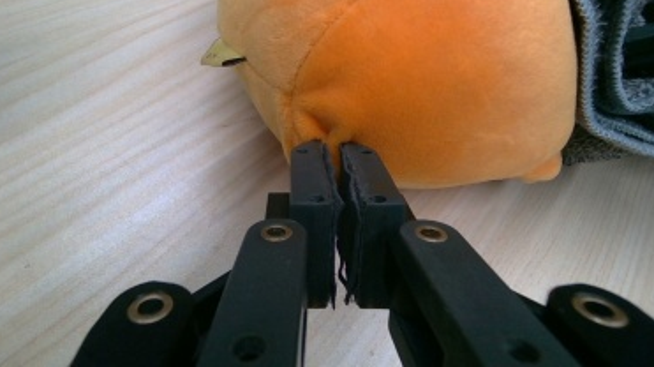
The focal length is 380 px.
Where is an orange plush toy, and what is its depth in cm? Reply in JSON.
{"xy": [401, 41], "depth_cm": 10.6}
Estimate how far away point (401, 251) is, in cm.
7.0
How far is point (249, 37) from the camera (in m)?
0.10
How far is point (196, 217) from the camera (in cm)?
13.5
